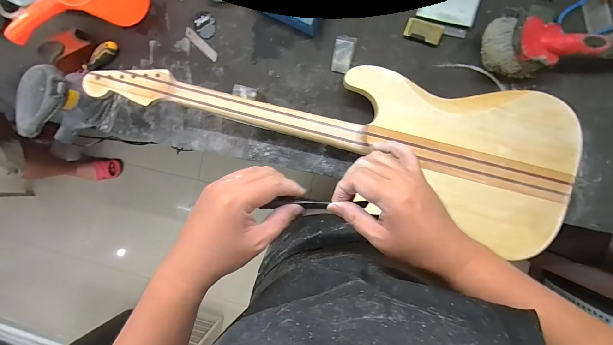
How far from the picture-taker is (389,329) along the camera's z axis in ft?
0.643

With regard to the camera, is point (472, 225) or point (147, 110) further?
point (147, 110)

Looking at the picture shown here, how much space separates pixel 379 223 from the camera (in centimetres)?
29.2

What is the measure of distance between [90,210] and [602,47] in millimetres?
2317

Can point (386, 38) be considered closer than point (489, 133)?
No

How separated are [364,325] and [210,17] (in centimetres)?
69.6

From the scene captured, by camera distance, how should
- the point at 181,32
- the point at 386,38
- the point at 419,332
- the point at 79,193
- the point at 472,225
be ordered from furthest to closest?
1. the point at 79,193
2. the point at 181,32
3. the point at 386,38
4. the point at 472,225
5. the point at 419,332

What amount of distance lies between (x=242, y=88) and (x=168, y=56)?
0.764 feet

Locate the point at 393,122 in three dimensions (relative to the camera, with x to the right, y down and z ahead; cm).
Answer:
(16.7, -9.7, 53.7)

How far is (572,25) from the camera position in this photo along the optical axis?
53.5 centimetres

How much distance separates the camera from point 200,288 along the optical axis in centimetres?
28.5

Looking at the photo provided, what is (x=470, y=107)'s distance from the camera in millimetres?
526

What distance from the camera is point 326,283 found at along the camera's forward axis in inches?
11.13

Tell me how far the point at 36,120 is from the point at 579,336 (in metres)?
0.895

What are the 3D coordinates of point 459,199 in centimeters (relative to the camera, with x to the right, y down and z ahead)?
(28.8, 5.2, 52.7)

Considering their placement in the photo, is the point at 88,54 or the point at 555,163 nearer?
the point at 555,163

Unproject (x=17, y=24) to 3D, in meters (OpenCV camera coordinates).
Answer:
(-0.585, -0.300, 0.563)

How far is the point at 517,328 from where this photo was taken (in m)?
0.201

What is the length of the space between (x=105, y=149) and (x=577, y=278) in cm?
203.9

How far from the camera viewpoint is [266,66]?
0.633 meters

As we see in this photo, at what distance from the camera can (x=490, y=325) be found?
201 mm

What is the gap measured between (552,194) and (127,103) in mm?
934

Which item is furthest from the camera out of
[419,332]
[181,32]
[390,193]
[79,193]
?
[79,193]
